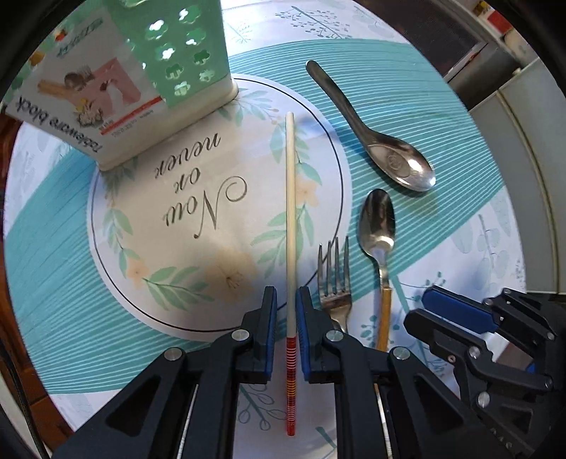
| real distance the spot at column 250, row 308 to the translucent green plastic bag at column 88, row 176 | No translucent green plastic bag in this image |
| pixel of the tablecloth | column 442, row 124 |
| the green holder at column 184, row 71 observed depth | 9 cm |
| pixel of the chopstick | column 290, row 219 |
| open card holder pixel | No open card holder visible |
